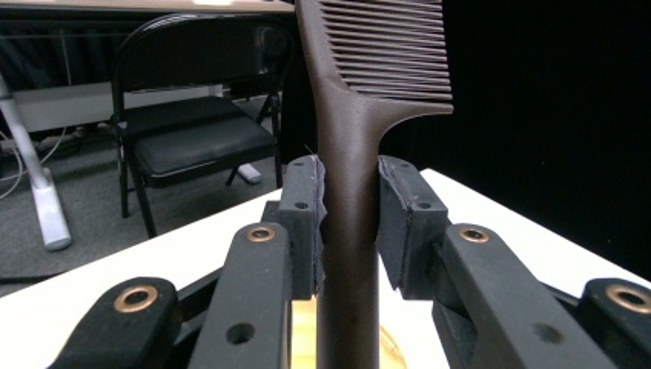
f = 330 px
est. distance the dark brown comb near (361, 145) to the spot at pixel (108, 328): 0.08 meters
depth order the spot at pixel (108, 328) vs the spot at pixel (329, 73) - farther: the spot at pixel (329, 73)
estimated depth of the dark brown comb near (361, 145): 0.10 meters
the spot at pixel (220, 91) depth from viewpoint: 1.39 meters
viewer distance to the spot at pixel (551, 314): 0.05 meters
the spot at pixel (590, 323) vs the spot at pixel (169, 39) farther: the spot at pixel (169, 39)
